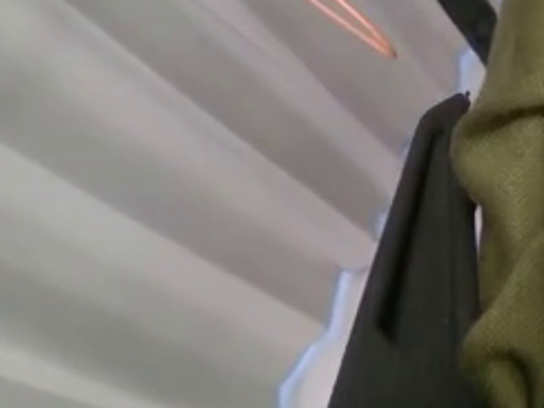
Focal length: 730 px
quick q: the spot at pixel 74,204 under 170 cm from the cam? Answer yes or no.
yes

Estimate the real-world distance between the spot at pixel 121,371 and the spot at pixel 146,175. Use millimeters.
319 mm

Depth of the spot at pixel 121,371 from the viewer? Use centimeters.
125.7 cm

